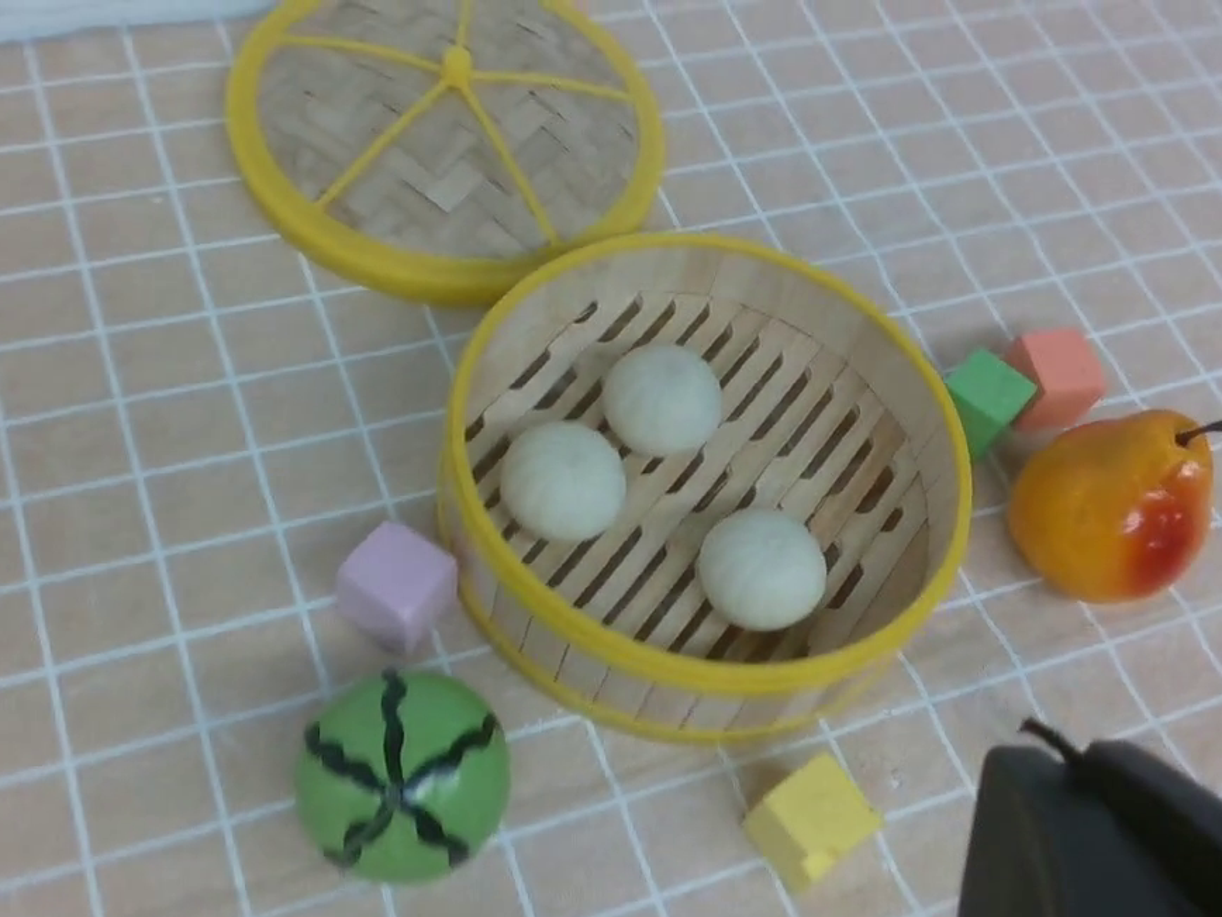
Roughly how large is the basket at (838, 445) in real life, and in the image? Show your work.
Real size ≈ 21.4 cm
Edge pixels: (440, 461), (967, 518)
Apparent size = √((967 - 440)² + (518 - 461)²) = 530 px
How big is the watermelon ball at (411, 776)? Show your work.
Real size ≈ 7.1 cm
Edge pixels: (296, 776), (508, 776)
Apparent size = 508 - 296 = 212 px
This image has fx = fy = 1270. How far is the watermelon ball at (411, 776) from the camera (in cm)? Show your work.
Distance from the camera = focal length × real size / apparent size = 1270 × 7.1 / 212 = 42.5 cm
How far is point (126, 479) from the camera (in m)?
0.533
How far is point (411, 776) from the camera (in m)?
0.415
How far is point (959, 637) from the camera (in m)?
0.560
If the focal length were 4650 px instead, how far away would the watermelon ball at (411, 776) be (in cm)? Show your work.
Distance from the camera = focal length × real size / apparent size = 4650 × 7.1 / 212 = 155.7 cm
